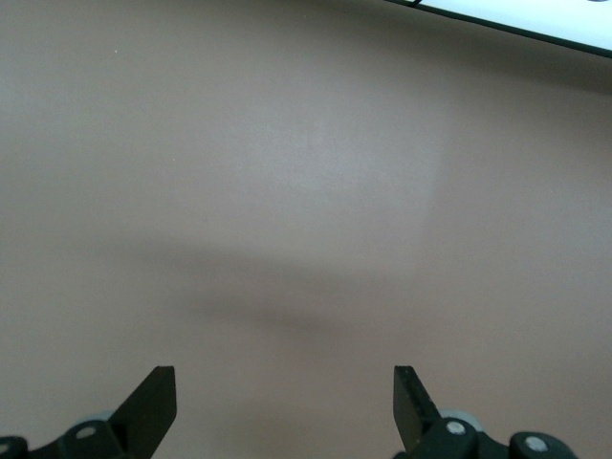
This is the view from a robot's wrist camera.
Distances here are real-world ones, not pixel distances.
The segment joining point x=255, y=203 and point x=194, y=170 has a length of 10.0 cm.
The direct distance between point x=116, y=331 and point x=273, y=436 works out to 29.1 cm.
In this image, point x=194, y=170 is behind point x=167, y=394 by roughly 39.6 cm.
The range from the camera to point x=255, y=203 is 54.8 cm.
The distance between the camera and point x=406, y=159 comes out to 55.3 cm.
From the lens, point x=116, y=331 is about 55.2 cm away.
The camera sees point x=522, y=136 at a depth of 55.8 cm.
